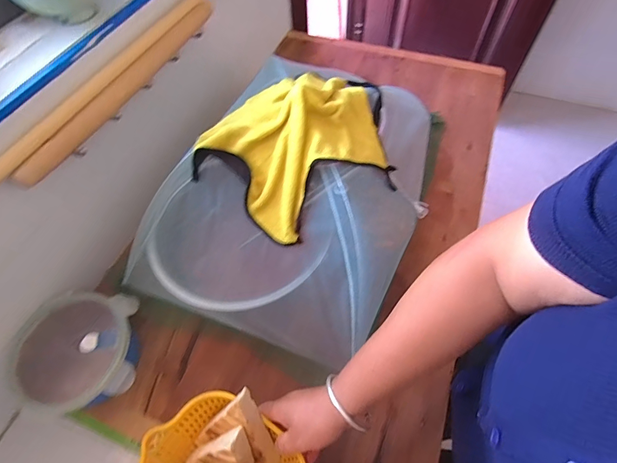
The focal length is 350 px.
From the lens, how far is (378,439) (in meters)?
0.48

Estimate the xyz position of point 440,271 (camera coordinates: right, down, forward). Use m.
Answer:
(0.122, 0.037, 0.325)

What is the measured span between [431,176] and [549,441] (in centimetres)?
59.0

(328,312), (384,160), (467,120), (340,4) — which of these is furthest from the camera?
(340,4)

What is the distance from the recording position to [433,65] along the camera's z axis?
91.3 cm

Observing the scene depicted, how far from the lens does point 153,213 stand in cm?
55.6

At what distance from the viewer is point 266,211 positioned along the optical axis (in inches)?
19.33

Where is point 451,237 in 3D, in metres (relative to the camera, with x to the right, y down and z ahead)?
(0.262, 0.011, 0.644)

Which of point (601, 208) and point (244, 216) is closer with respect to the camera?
point (601, 208)

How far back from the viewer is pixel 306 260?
1.569ft

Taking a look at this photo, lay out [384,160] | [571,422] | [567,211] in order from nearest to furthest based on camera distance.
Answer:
1. [571,422]
2. [567,211]
3. [384,160]

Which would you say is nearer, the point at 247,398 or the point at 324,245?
the point at 247,398

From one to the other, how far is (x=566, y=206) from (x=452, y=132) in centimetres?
62.1

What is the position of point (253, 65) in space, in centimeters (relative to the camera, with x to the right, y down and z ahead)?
(-16.5, -50.4, 106.6)

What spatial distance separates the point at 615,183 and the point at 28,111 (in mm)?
570

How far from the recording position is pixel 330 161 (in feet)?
1.56

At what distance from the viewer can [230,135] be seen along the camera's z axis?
0.49m

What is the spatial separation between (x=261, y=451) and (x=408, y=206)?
1.428 feet

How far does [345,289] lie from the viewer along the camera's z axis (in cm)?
47.3

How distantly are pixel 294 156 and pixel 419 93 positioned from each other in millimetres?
562

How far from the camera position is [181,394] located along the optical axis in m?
0.52

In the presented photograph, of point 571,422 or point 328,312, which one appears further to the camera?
point 328,312

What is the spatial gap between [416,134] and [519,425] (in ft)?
1.80
